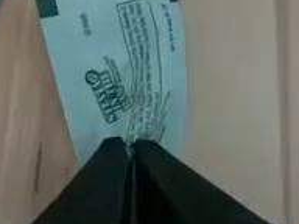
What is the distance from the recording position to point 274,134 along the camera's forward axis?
10.8 centimetres

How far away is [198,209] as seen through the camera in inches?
2.96

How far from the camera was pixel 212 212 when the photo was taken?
0.075m

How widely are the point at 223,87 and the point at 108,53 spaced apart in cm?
2.5

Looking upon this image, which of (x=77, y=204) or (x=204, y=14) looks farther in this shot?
(x=204, y=14)

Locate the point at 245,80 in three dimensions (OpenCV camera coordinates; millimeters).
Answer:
(20, -7, 110)

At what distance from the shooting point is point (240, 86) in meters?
0.110

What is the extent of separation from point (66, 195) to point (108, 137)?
0.027m

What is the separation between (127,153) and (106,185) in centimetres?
1.9

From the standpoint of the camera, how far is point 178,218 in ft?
0.239

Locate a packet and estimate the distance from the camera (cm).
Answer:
[122, 69], 10.7 cm

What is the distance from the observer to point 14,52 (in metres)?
0.107

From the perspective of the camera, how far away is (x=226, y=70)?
11.0cm

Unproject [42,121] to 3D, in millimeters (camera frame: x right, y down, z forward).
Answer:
(-22, 2, 104)

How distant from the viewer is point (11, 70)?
0.346ft
